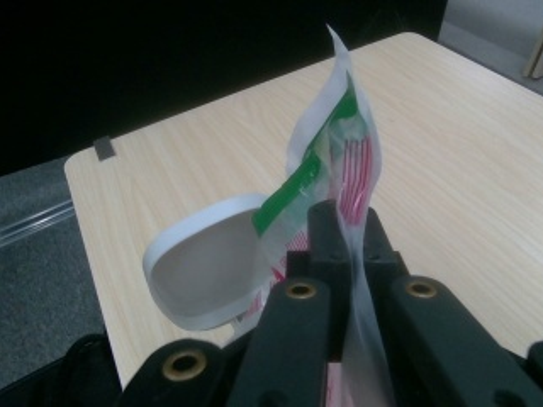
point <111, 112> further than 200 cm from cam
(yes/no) no
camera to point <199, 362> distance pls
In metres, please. 0.059 m from the camera.
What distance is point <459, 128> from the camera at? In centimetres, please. Maybe 45.0 cm.
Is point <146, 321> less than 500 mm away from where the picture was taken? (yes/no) yes
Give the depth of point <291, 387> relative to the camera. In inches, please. About 1.9 in.
